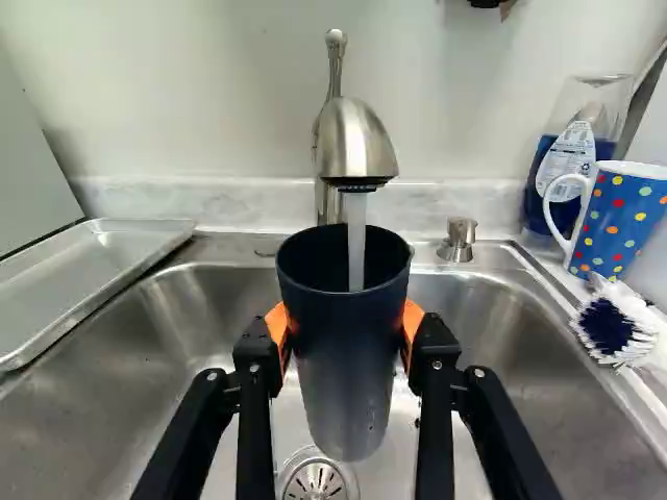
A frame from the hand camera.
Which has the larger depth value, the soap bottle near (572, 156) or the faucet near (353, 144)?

the soap bottle

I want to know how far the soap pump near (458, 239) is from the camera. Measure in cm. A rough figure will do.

approximately 37 cm

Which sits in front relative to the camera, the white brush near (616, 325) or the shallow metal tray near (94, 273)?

the white brush

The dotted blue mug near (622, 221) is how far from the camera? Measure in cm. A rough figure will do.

approximately 28 cm

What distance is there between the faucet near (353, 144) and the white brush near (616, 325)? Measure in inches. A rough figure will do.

approximately 11 in

